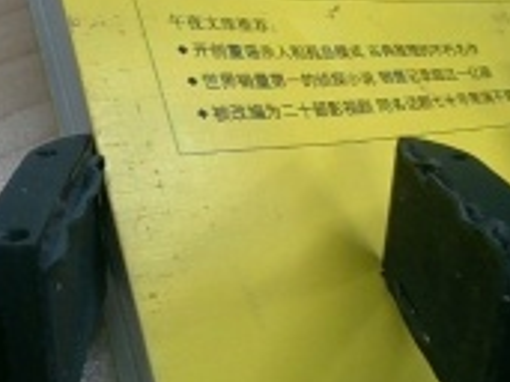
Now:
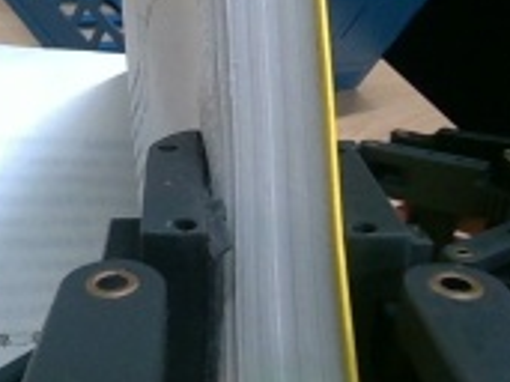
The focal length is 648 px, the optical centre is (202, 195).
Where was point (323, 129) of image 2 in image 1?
moved
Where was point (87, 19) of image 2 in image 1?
out of view
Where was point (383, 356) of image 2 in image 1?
on the gripper
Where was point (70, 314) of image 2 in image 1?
on the gripper
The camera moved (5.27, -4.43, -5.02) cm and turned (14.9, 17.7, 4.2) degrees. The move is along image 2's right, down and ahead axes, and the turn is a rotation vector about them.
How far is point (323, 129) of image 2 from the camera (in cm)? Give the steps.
Match in image 1: it moved, so can't triangulate
Estimated depth ~ 8.7 cm
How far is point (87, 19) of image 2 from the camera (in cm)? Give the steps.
Match in image 1: out of view, so can't triangulate
Estimated depth ~ 32.2 cm
